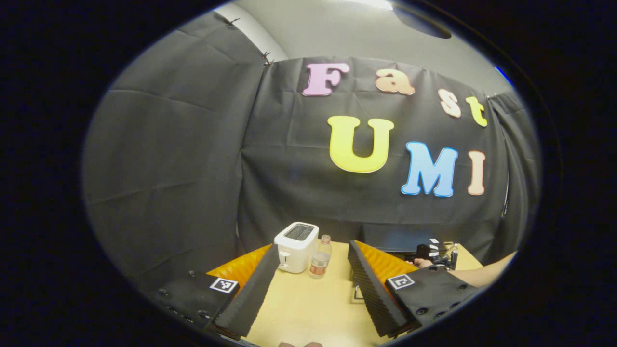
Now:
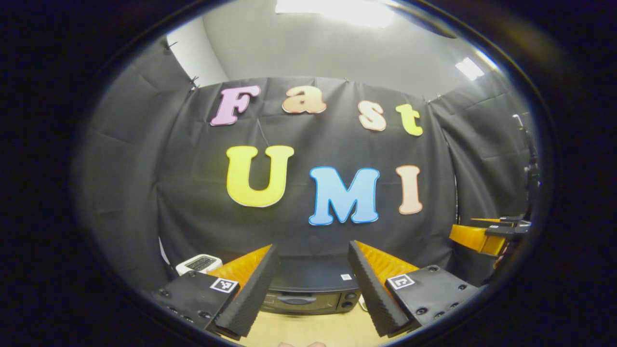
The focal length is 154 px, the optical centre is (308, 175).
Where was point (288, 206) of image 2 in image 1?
[385, 175]
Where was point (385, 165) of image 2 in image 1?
[461, 148]
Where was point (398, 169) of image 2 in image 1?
[470, 153]
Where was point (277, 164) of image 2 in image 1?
[380, 135]
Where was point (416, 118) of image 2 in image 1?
[482, 111]
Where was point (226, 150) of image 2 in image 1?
[327, 118]
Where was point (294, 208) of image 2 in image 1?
[389, 177]
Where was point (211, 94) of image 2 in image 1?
[294, 67]
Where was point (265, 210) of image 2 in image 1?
[364, 176]
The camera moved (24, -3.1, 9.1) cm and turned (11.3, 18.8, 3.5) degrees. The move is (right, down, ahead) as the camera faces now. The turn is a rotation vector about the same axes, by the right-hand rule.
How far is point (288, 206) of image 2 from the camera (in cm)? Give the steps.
In image 1: (385, 175)
Lens distortion: too large to triangulate
Depth ≈ 69.2 cm
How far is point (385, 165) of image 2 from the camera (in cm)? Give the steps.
In image 1: (461, 148)
Lens distortion: too large to triangulate
Depth ≈ 69.3 cm
